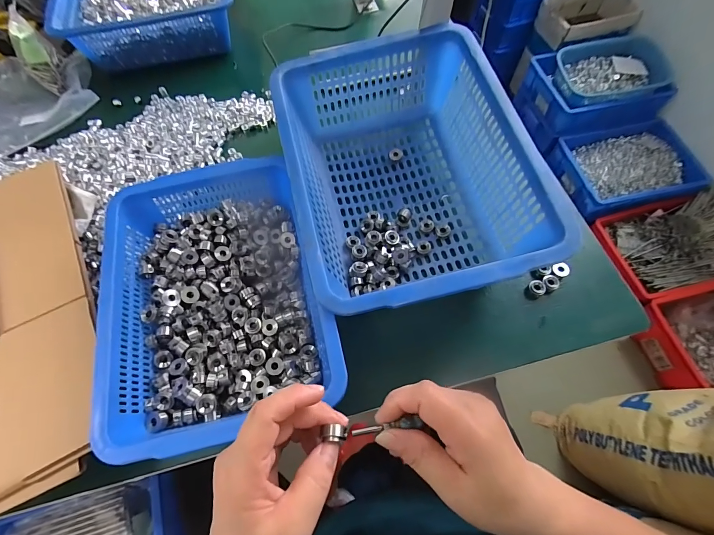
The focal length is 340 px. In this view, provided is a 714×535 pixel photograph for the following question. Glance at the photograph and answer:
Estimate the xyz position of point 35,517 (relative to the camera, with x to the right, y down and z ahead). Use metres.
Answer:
(-0.611, 0.476, 0.615)

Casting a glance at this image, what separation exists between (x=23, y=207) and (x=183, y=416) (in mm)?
387

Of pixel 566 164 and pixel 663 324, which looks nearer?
pixel 663 324

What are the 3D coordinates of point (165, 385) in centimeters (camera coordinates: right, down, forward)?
(-20.8, 12.8, 36.1)

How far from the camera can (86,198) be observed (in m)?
0.47

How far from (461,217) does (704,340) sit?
1.25m

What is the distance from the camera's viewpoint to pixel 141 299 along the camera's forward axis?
39.0 cm

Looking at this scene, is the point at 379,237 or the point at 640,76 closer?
the point at 379,237

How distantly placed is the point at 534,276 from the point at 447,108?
0.27 metres

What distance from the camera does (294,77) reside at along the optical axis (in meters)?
0.46

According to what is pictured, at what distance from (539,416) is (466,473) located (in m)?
1.00

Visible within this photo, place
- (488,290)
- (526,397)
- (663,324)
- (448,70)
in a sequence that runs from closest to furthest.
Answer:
(488,290) → (448,70) → (663,324) → (526,397)

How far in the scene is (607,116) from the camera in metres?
1.38

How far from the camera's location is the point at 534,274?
458 millimetres

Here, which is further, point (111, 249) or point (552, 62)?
point (552, 62)

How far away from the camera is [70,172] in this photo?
0.51 m

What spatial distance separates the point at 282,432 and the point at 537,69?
168.8cm

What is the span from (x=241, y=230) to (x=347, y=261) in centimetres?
14.0

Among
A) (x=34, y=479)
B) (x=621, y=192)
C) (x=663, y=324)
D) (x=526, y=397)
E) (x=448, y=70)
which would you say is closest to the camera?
(x=34, y=479)

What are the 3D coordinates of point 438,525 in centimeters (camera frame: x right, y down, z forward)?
(6.2, 19.8, 26.0)

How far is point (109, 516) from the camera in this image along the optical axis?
621mm

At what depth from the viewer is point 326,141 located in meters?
0.54

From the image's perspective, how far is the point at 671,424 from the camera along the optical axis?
0.76 metres
